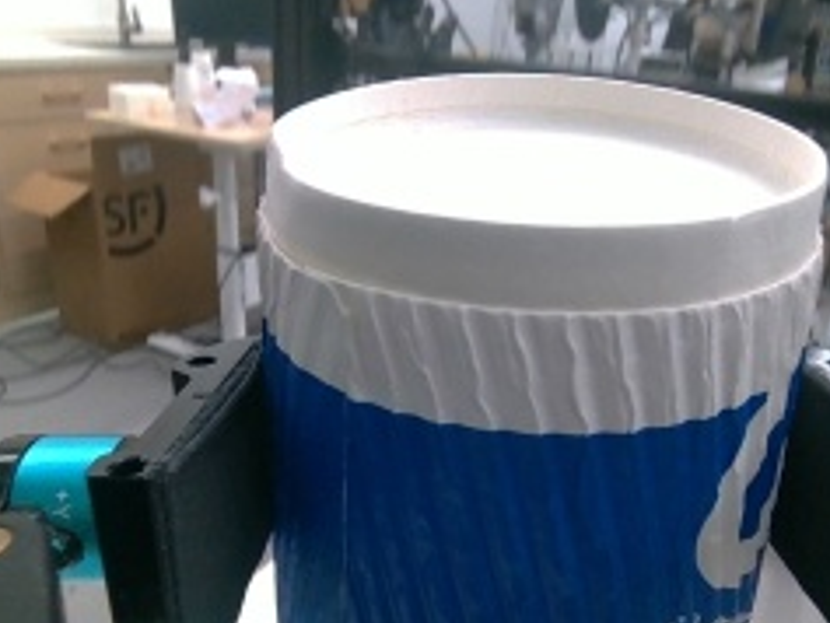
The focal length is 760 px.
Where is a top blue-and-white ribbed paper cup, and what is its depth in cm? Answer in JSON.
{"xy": [541, 250], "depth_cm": 6.2}
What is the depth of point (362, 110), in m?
0.091
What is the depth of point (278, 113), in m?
1.171
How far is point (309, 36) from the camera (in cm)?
112.6
